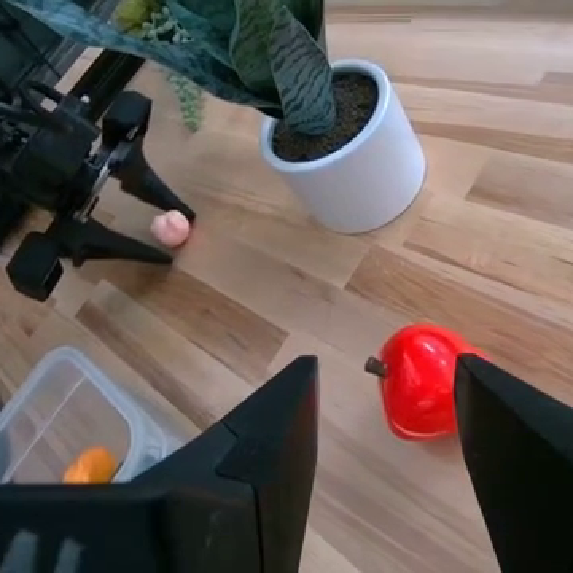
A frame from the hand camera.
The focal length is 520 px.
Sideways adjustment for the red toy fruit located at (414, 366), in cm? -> 2.4 to the right
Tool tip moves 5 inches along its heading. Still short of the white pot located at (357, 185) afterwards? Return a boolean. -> True
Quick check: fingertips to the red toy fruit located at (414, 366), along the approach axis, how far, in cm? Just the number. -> 12.4
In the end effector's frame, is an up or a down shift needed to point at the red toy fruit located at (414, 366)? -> down
